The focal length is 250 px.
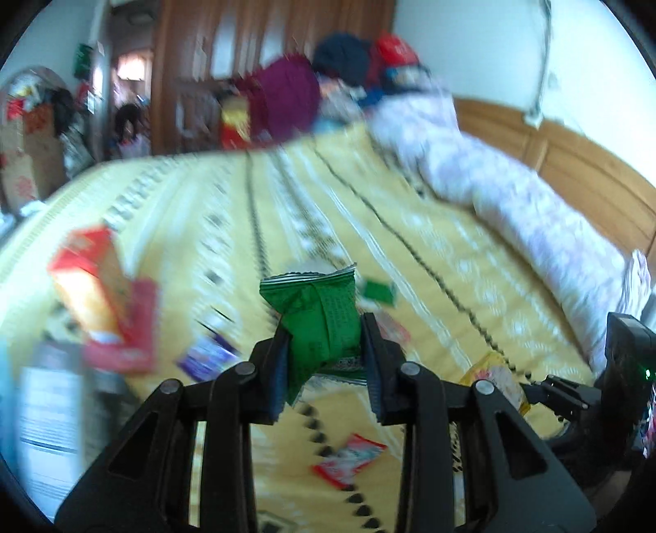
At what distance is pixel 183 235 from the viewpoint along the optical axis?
0.49 m

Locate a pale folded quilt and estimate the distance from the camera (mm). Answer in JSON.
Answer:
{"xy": [512, 197], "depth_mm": 550}

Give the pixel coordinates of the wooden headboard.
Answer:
[574, 164]

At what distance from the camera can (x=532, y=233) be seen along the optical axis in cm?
44.9

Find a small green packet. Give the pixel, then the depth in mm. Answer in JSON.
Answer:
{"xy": [379, 292], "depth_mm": 447}

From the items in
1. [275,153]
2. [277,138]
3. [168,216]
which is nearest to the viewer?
[168,216]

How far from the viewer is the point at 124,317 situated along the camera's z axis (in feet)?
0.81

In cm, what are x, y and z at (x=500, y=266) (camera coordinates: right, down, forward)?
(43.3, 1.1, 51.0)

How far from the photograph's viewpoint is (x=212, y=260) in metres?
0.45

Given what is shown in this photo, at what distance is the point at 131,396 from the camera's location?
18.8 centimetres

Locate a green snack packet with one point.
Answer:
[320,320]

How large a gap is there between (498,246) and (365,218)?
38.1 centimetres

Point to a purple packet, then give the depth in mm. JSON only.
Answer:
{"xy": [205, 356], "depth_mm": 283}

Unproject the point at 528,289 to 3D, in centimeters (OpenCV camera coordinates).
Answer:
(48.6, 6.7, 45.0)

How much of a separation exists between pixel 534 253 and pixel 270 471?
64.0 cm

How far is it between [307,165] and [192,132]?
3.956 ft

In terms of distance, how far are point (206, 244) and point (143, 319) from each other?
220mm

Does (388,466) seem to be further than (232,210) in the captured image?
No

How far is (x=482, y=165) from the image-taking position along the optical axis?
0.67m

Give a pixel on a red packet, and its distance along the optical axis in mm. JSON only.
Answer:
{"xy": [348, 459], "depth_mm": 204}

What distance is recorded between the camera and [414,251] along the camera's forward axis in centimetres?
56.2

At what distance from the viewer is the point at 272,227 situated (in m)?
0.57

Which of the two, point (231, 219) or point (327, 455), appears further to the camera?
point (231, 219)
